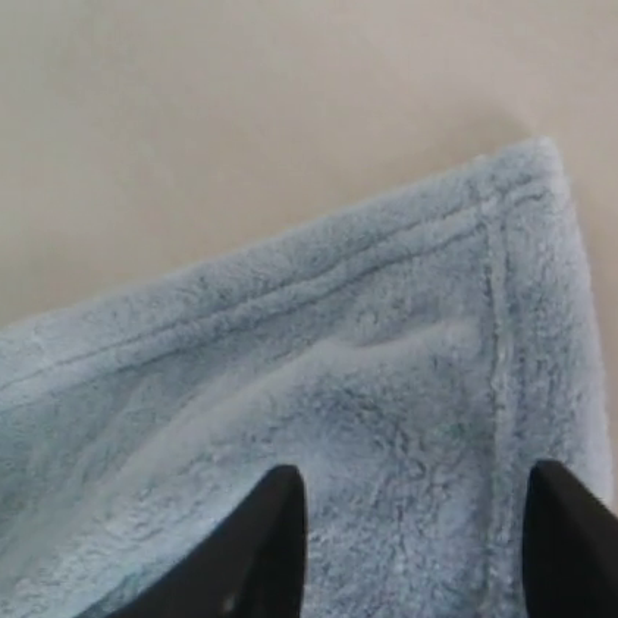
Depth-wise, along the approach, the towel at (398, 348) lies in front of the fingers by 6 centimeters.
